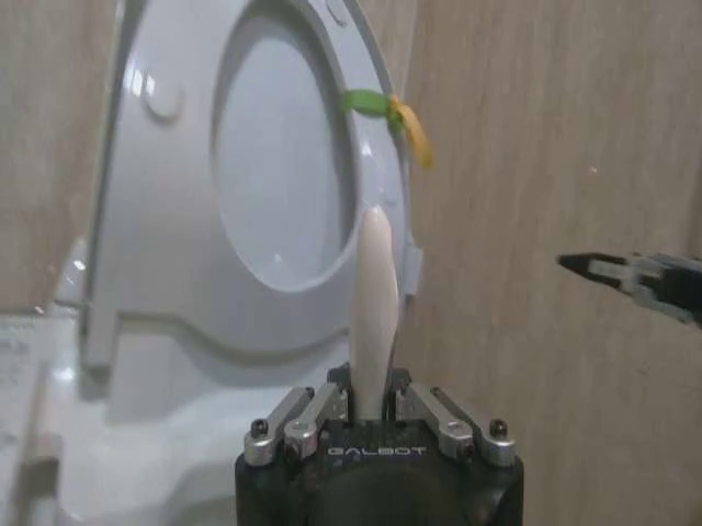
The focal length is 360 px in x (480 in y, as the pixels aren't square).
distance from camera to the spot at x=331, y=138 (cm)?
=> 53.0
distance from camera to the spot at x=134, y=333 (cm)?
=> 35.3
please estimate depth for the spot at x=294, y=377
(Unit: cm)
=> 48.4
Distance from the spot at x=645, y=124 to the spot at x=664, y=334 (cm)?
=> 25.1
What's the distance from my viewpoint to the spot at x=483, y=224 (cm)?
=> 75.9
